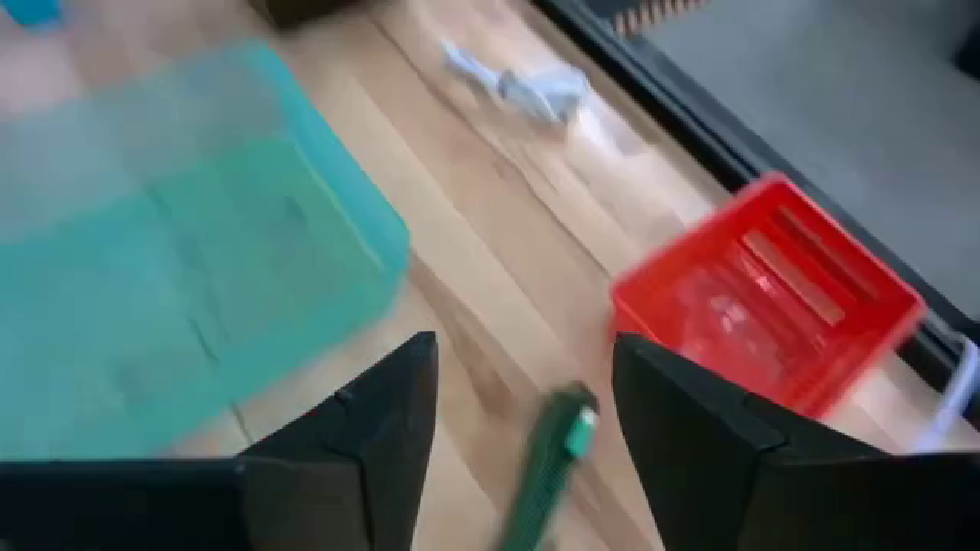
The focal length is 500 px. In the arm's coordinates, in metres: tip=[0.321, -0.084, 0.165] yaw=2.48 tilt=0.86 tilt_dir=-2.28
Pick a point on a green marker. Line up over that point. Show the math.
Green marker: at (553, 458)
Going straight down, the gripper lands at: (486, 467)
Offset right in the image: about 0.035 m
Offset up in the image: about 0.004 m
Image right, in the arm's axes = (cos(yaw), sin(yaw)) = (cos(2.48), sin(2.48)) = (-0.789, 0.614)
Image up, in the arm's axes = (-sin(yaw), cos(yaw)) = (-0.614, -0.789)
Move = offset right * image right + offset up * image up = 0.035 * (-0.789, 0.614) + 0.004 * (-0.614, -0.789) = (-0.030, 0.018) m
New position = tip + move = (0.321, -0.084) + (-0.030, 0.018) = (0.291, -0.066) m
Distance to move = sqrt((-0.030)^2 + 0.018^2) = 0.035 m
Lined up before the move (within 0.02 m)? 0.035 >= 0.02, so no
